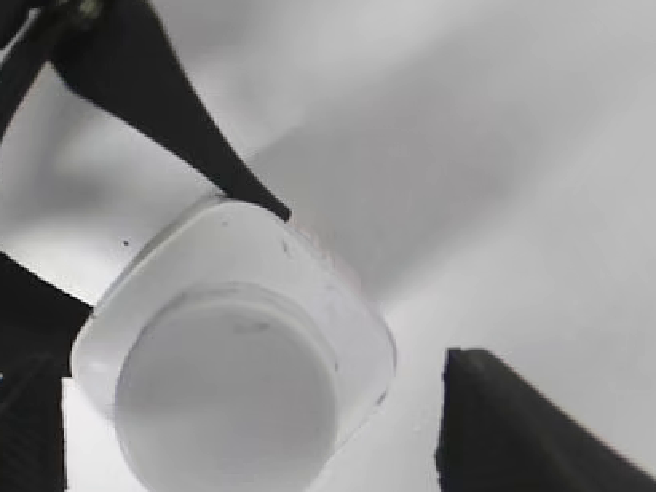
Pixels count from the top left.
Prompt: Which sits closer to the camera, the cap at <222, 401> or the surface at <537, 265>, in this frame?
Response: The cap at <222, 401>

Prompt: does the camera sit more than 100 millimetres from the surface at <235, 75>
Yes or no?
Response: Yes

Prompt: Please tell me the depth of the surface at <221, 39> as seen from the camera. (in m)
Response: Around 0.255 metres

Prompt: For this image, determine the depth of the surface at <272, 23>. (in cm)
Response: Around 25.4 centimetres

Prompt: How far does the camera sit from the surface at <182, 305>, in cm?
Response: Around 13.8 centimetres

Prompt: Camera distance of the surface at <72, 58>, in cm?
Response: Around 15.6 centimetres

